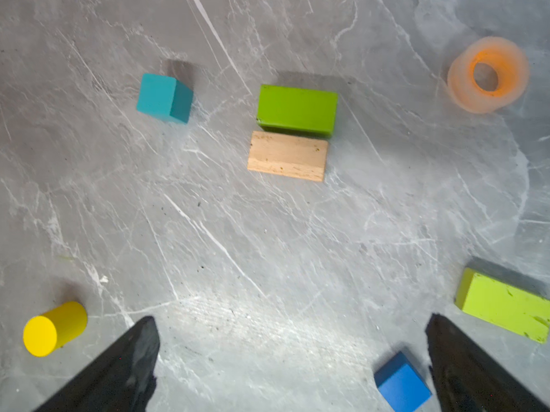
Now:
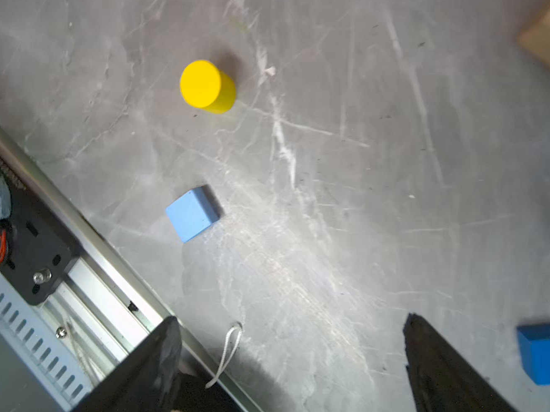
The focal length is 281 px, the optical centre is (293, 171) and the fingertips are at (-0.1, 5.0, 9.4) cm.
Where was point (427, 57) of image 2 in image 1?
[207, 210]
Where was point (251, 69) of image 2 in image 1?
[89, 286]
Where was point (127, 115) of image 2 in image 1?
[7, 377]
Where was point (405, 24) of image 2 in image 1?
[181, 196]
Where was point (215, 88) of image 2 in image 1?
[53, 334]
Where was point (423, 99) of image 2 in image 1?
[219, 241]
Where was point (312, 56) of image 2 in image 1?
[129, 252]
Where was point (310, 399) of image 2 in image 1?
out of view
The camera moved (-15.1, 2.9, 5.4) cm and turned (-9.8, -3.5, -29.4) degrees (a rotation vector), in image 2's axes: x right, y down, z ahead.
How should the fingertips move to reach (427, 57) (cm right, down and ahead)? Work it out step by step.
Match in image 1: (207, 210)
Lens distortion: small
Corrected for the turn = (207, 210) rotated by (9.8, 3.5, 29.4) degrees = (229, 121)
Shift in x = 229 − 427 = -198 px
Pixels from centre = 229 − 293 = -64 px
Depth = (focal length × move right − pixels from centre × move ahead) / shift = (281 × (-15.1) − (-64) × 5.4) / (-198) = (-4243.1 − (-345.6)) / (-198) = -3897.5 / (-198) = 19.7 cm
Right of the camera ≈ 9.4 cm
Down from the camera ≈ -7.5 cm
From the fingertips = (right, down, depth) − fingertips = (9.4, -7.5, 19.7) − (-0.1, 5.0, 9.4) = (9.5, -12.5, 10.3) cm
Between the fingers? no
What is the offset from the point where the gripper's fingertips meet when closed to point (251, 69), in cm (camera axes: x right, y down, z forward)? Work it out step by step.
Match in image 1: (89, 286)
Lens distortion: small
Corrected for the turn = (89, 286) rotated by (9.8, 3.5, 29.4) degrees = (101, 130)
Shift in x = 101 − 251 = -150 px
Pixels from centre = 101 − 293 = -192 px
Depth = (focal length × move right − pixels from centre × move ahead) / shift = (281 × (-15.1) − (-192) × 5.4) / (-150) = (-4243.1 − (-1036.8)) / (-150) = -3206.3 / (-150) = 21.4 cm
Right of the camera ≈ -3.2 cm
Down from the camera ≈ -7.2 cm
From the fingertips = (right, down, depth) − fingertips = (-3.2, -7.2, 21.4) − (-0.1, 5.0, 9.4) = (-3.1, -12.2, 12.0) cm
Between the fingers? no
